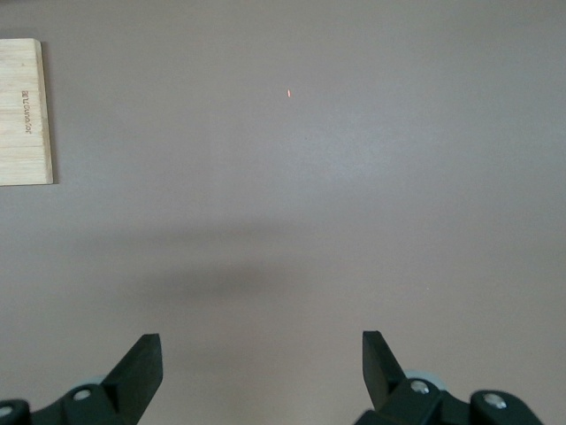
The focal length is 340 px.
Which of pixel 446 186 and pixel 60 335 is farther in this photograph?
pixel 60 335

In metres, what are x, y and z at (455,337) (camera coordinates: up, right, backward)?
(-0.221, 0.305, -0.607)

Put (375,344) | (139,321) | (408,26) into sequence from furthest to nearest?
(139,321), (408,26), (375,344)

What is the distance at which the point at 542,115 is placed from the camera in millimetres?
568

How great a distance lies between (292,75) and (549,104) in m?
0.432

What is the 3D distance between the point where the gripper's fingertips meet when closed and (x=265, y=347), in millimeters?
487

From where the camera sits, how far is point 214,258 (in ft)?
1.975

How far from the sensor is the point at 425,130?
574 millimetres

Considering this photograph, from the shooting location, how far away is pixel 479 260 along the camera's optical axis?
0.593 m

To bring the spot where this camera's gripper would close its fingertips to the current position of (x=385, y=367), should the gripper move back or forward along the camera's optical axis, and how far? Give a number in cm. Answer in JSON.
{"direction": "back", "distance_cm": 4.6}

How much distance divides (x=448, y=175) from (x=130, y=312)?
24.01 inches

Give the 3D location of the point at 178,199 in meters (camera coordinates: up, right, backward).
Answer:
(0.025, -0.186, -0.593)

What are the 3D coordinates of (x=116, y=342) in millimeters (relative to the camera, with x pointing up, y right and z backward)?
(-234, -308, -620)

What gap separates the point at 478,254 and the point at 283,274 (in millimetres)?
343

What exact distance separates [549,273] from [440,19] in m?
0.471

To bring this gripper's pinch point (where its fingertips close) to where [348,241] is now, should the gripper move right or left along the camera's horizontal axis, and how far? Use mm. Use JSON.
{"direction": "right", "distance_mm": 120}

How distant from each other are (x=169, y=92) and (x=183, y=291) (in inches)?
13.60

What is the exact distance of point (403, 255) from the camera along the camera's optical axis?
1.952ft

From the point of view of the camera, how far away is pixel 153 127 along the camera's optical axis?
0.582m

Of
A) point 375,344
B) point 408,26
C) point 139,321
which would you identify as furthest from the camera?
point 139,321

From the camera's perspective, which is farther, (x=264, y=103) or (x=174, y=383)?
(x=174, y=383)

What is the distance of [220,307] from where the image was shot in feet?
2.001

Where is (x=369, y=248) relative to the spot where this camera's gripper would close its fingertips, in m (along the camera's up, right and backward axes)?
(0.000, 0.157, -0.431)

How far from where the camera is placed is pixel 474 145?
575mm

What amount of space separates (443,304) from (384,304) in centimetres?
10.5

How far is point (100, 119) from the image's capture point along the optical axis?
58.2 centimetres

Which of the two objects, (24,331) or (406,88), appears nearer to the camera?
(406,88)
